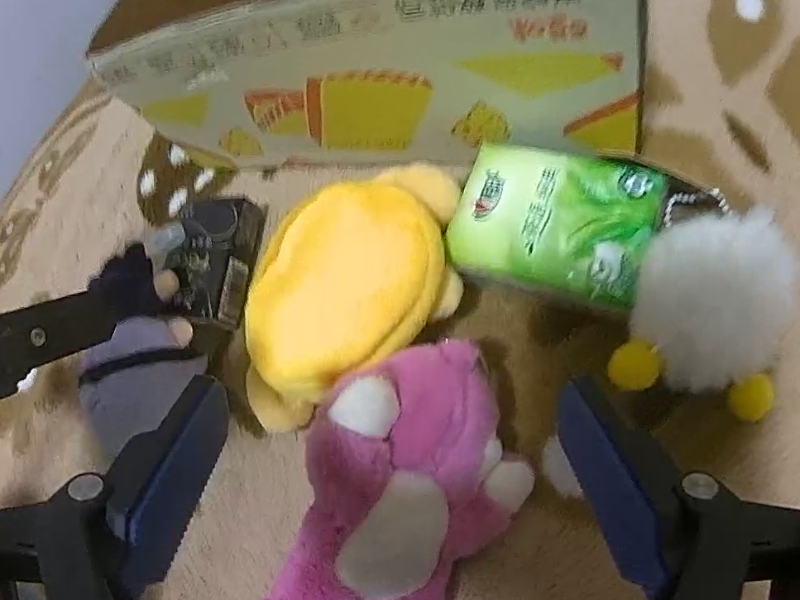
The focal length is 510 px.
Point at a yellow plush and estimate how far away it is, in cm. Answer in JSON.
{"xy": [355, 271], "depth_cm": 17.2}
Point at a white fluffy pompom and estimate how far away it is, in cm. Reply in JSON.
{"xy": [714, 304], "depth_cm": 12.5}
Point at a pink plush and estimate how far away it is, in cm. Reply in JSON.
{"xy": [410, 477], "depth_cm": 13.8}
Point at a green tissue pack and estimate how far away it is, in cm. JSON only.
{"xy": [567, 226], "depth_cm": 16.6}
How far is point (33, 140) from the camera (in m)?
1.024
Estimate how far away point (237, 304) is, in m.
0.236
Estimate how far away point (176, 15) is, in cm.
25.6
